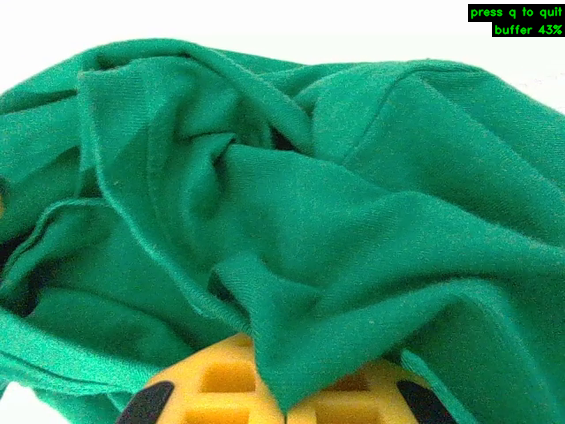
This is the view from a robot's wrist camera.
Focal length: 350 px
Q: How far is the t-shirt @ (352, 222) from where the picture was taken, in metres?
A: 0.09 meters.
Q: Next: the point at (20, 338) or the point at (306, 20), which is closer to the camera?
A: The point at (20, 338).
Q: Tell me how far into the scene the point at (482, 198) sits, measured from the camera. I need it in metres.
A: 0.09 meters.
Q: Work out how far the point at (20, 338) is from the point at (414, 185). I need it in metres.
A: 0.13 meters.
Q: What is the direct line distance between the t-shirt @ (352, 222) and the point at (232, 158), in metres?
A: 0.05 meters.
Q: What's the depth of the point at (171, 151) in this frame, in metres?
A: 0.12 meters.
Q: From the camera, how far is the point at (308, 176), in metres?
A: 0.11 meters.
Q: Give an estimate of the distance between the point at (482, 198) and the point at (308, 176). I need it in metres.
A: 0.05 meters.
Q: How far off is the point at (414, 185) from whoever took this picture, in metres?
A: 0.10 meters.
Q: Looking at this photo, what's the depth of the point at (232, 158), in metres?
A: 0.12 meters.
